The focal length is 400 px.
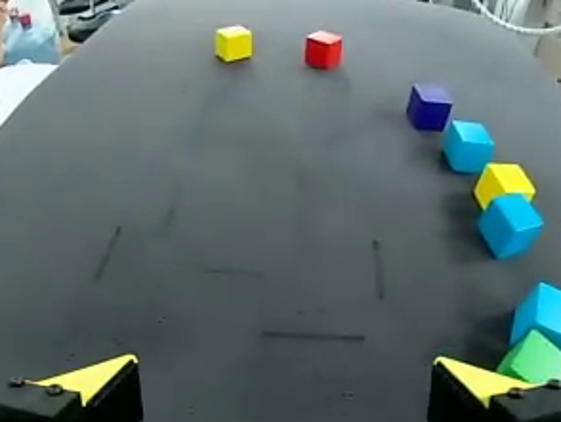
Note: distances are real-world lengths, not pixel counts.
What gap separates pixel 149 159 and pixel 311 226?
5.36 inches

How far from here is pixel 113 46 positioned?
1.490 feet

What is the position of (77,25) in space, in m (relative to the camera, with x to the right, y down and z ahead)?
(-0.710, -0.649, 1.169)

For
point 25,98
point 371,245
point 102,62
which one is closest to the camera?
point 371,245

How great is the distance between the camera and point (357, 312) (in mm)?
212

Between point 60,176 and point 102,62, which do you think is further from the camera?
point 102,62

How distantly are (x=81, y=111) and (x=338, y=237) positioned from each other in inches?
10.67

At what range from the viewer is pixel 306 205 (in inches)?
10.54

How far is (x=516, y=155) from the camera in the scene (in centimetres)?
32.8

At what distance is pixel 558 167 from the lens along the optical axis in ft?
1.056

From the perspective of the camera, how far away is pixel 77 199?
263mm

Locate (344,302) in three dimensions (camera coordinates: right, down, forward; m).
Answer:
(0.035, 0.051, 0.216)

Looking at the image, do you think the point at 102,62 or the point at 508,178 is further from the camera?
the point at 102,62

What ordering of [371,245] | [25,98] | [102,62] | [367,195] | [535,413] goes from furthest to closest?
[102,62], [25,98], [367,195], [371,245], [535,413]

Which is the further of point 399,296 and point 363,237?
point 363,237

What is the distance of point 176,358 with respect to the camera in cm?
18.8

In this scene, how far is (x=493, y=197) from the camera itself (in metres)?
0.239

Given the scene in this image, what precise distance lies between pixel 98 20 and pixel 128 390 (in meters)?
1.456

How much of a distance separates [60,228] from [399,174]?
248mm

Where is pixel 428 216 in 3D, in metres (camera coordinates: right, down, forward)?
(0.103, 0.004, 0.266)

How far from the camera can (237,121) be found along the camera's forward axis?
1.100ft

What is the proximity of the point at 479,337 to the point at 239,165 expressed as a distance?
201mm

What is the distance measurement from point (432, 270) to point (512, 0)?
2535mm
